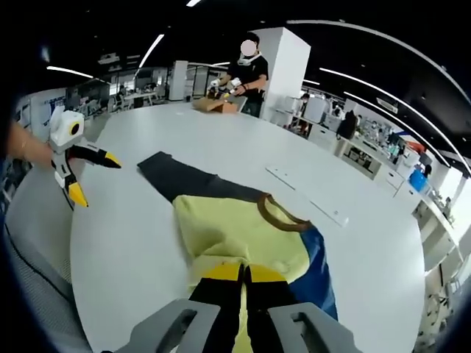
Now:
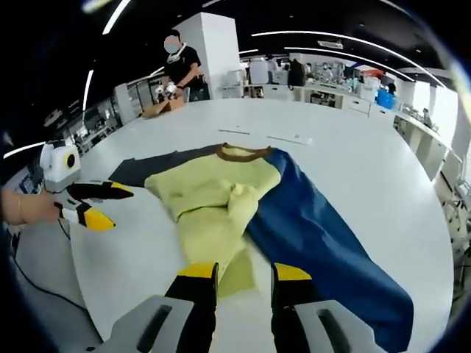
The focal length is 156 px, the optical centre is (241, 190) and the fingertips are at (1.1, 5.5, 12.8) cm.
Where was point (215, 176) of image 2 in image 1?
[248, 232]
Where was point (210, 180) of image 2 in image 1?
[241, 235]
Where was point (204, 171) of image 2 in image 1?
[239, 220]
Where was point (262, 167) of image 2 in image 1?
[295, 243]
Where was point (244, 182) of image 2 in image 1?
[274, 255]
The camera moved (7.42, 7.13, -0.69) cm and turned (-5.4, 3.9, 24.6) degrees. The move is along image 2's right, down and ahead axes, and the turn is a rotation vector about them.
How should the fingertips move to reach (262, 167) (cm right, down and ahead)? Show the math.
In image 1: (295, 243)
Lens distortion: too large to triangulate
Estimated depth ~ 28.0 cm
Right of the camera = (x - centre x) * depth / focal length = (262 - 241) * 28.0 / 156 = 3.8 cm
Down from the camera = (y - centre y) * depth / focal length = (167 - 190) * 28.0 / 156 = -4.1 cm
From the fingertips = (right, down, depth) - fingertips = (3.8, -4.1, 28.0) - (1.1, 5.5, 12.8) = (2.7, -9.6, 15.2) cm
Between the fingers? no
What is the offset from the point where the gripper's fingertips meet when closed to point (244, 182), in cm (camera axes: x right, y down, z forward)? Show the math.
In image 1: (274, 255)
Lens distortion: too large to triangulate
Estimated depth ~ 24.7 cm
Right of the camera = (x - centre x) * depth / focal length = (244 - 241) * 24.7 / 156 = 0.5 cm
Down from the camera = (y - centre y) * depth / focal length = (182 - 190) * 24.7 / 156 = -1.3 cm
From the fingertips = (right, down, depth) - fingertips = (0.5, -1.3, 24.7) - (1.1, 5.5, 12.8) = (-0.6, -6.8, 11.9) cm
Between the fingers? no
